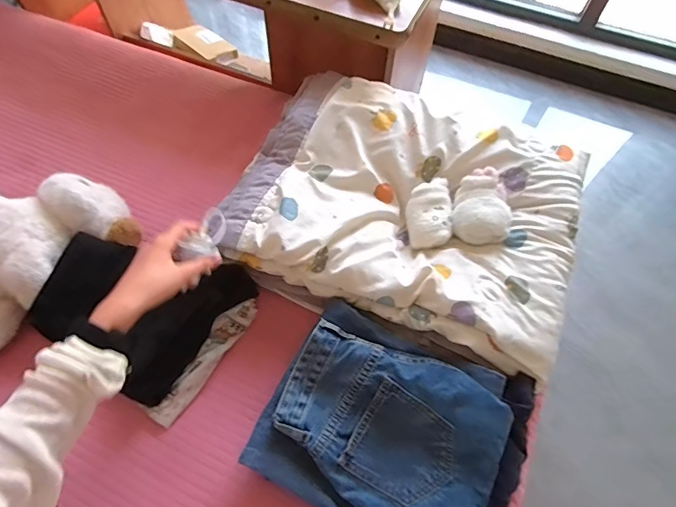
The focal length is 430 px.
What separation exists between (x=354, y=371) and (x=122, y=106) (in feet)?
2.486

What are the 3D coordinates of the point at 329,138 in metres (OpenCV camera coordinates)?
(-0.014, -0.192, 0.712)

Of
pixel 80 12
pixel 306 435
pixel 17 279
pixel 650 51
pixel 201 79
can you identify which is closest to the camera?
pixel 306 435

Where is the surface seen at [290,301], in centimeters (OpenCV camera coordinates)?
(-7.8, 7.8, 69.3)

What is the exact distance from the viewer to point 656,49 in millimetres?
1734

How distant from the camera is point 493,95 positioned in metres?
2.122

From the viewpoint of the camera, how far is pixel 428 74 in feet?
6.495

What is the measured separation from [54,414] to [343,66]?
0.869 metres

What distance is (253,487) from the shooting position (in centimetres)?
57.4

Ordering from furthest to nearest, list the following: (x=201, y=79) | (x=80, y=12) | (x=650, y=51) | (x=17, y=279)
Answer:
(x=650, y=51), (x=80, y=12), (x=201, y=79), (x=17, y=279)

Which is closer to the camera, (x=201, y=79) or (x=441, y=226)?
(x=441, y=226)

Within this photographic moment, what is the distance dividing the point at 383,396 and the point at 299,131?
438mm

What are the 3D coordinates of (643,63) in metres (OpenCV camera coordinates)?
(1.267, -0.790, 1.770)

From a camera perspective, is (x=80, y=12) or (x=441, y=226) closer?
(x=441, y=226)

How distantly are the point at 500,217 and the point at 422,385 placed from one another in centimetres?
28.2

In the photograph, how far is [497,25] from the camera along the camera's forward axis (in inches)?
73.72

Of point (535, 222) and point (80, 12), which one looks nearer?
point (535, 222)

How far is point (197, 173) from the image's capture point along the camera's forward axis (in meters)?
0.863

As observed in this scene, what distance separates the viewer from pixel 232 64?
1306 millimetres

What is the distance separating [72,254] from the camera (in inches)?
24.88

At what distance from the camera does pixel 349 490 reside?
1.676ft

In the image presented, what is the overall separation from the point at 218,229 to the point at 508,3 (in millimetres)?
1846

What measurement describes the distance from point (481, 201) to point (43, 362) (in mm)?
585
